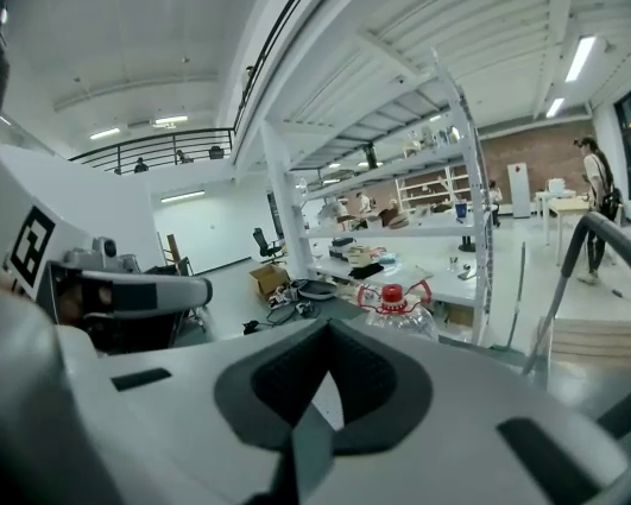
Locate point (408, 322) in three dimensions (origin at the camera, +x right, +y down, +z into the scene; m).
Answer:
(0.241, 0.190, 0.429)

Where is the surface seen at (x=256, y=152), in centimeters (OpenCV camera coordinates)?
(-120.1, -193.7, 314.6)

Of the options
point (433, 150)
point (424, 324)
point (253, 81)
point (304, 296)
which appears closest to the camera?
point (424, 324)

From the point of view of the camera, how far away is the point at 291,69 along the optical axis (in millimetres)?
1189

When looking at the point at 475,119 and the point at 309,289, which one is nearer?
the point at 309,289

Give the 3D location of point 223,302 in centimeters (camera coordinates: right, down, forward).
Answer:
(-139.9, 77.9, 260.3)

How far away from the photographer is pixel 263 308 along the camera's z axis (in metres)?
2.156

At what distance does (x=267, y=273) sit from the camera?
291.3 centimetres

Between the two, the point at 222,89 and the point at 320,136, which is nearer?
the point at 320,136

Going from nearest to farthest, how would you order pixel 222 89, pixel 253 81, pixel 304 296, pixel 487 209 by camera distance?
1. pixel 487 209
2. pixel 304 296
3. pixel 253 81
4. pixel 222 89

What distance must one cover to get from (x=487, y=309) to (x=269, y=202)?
6191 mm

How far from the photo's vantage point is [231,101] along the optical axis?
3951 millimetres

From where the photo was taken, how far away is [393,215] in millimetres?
1325

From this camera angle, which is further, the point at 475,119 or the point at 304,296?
the point at 475,119

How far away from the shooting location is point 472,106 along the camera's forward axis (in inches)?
82.40

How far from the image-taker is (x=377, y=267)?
160.9 cm

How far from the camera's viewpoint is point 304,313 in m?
1.756

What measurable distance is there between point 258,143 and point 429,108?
8.997ft

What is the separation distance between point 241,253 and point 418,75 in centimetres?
604.2

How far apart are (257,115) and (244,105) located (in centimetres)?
166.5

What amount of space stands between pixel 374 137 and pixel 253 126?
6.291 ft

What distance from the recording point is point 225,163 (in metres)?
3.991

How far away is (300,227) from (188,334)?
1.886m
